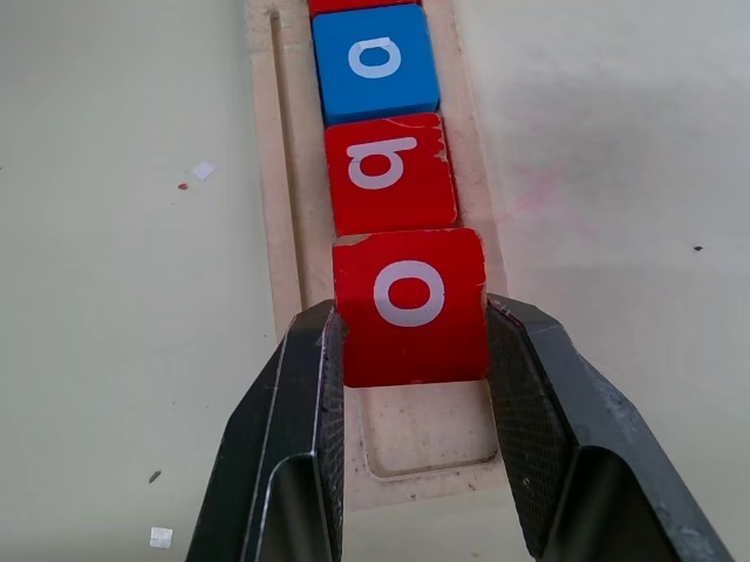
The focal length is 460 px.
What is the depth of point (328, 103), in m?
0.118
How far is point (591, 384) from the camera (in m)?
0.064
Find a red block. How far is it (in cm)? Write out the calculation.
Location: (410, 287)
Edge pixels: (406, 232), (415, 382)
Apparent size = √((415 - 406)² + (382 - 232)²) = 150 px
Actual size ≈ 3.0 cm
Depth = focal length · actual size / apparent size = 460 · 3.0 / 150 = 9.2 cm
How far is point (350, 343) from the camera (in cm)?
9.3
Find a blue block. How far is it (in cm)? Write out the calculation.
Location: (376, 63)
Edge pixels: (319, 70), (433, 55)
Apparent size = √((433 - 319)² + (70 - 55)²) = 115 px
Actual size ≈ 3.0 cm
Depth = focal length · actual size / apparent size = 460 · 3.0 / 115 = 12.0 cm
